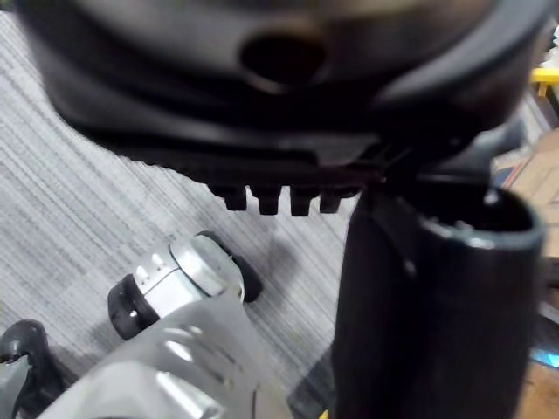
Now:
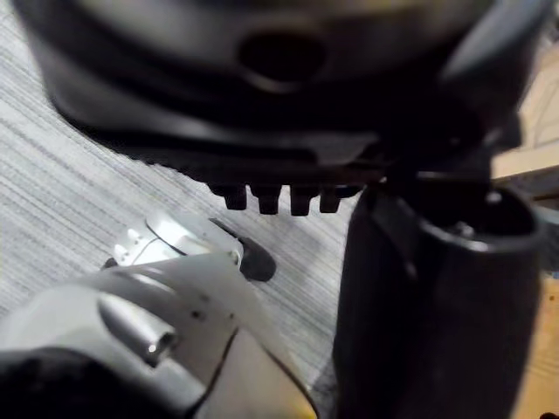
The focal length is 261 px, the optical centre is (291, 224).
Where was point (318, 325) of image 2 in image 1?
[288, 351]
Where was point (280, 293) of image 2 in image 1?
[259, 315]
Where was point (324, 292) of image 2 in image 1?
[300, 321]
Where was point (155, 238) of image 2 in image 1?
[177, 268]
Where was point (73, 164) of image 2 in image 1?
[87, 154]
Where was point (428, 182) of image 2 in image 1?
on the gripper
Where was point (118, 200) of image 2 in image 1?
[123, 197]
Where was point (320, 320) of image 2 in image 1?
[290, 347]
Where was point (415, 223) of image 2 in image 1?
on the gripper
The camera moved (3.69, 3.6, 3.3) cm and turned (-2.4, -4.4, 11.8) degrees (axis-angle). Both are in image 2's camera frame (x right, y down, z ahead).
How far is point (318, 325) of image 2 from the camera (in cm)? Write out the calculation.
Same point in image 1: (288, 351)
Lens distortion: small
With the camera's turn undone = (288, 351) rotated by (2.4, 4.4, -11.8) degrees = (332, 334)
Shift in x = 332 - 318 = 14 px
Pixels from centre = 332 - 291 = 41 px
Depth = (focal length × move right - pixels from centre × move ahead) / shift = (261 × 3.69 - 41 × 3.3) / 14 = (963.09 - 135.3) / 14 = 827.79 / 14 = 59.1 cm
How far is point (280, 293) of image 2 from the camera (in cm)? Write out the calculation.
Same point in image 1: (259, 315)
Lens distortion: small
With the camera's turn undone = (259, 315) rotated by (2.4, 4.4, -11.8) degrees = (297, 305)
Shift in x = 297 - 280 = 17 px
Pixels from centre = 297 - 291 = 6 px
Depth = (focal length × move right - pixels from centre × move ahead) / shift = (261 × 3.69 - 6 × 3.3) / 17 = (963.09 - 19.8) / 17 = 943.29 / 17 = 55.5 cm
